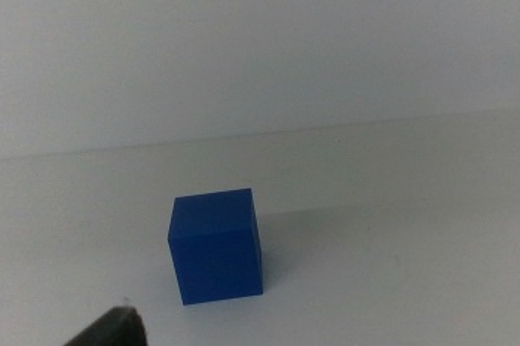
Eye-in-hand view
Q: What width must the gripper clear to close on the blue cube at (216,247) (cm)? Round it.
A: 5 cm
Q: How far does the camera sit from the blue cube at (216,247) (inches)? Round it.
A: 16 in
